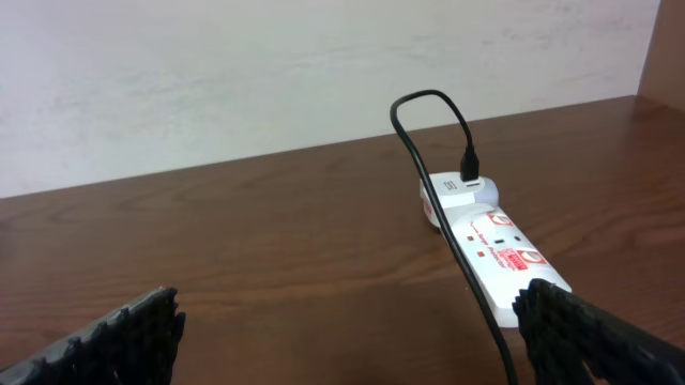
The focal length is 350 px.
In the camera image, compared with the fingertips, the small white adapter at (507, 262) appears higher.
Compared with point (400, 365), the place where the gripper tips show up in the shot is higher.
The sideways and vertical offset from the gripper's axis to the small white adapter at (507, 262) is 14.0 cm right and 10.3 cm down.
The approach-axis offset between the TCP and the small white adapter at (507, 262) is 16.7 cm.
